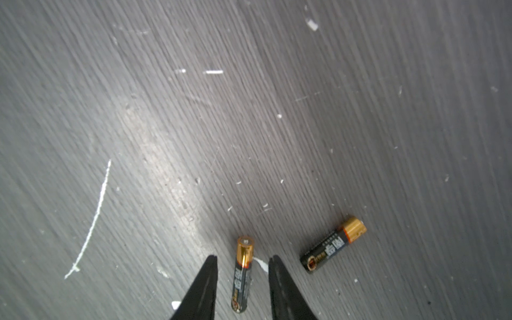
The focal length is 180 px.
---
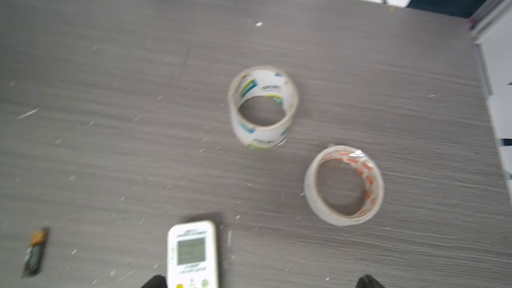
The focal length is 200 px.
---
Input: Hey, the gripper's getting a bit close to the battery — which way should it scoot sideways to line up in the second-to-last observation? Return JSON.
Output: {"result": "right"}
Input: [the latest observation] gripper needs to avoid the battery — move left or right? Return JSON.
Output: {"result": "right"}
